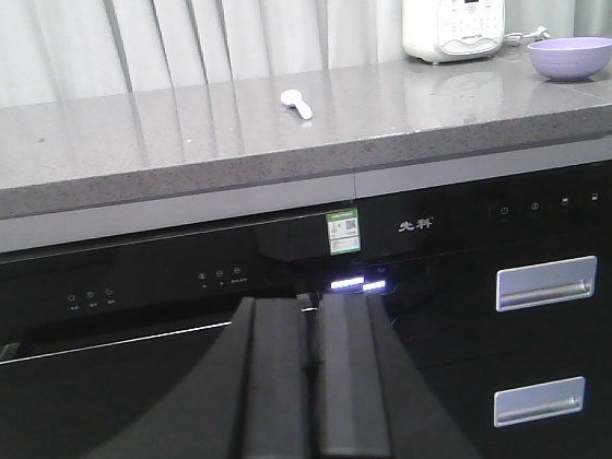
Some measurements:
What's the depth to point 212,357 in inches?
3.7 inches

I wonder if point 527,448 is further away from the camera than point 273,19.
nope

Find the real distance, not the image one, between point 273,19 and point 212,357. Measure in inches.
50.5 inches

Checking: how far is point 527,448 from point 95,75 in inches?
47.0 inches

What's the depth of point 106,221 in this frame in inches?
28.7 inches

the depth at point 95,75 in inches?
49.5 inches

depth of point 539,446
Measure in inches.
39.7 inches

